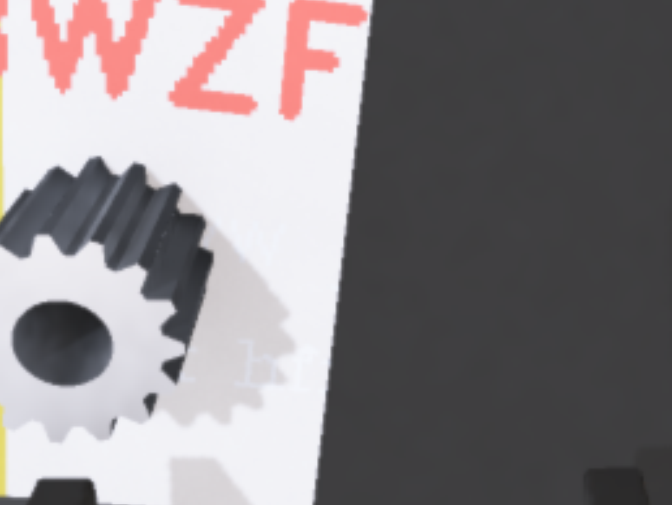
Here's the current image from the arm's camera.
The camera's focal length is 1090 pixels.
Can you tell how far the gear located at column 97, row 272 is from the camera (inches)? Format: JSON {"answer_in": 4.5}
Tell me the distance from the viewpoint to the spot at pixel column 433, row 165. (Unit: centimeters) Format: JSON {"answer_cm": 13.2}
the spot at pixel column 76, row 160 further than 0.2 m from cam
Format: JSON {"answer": false}
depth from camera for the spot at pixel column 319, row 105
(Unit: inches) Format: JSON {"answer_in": 5.1}
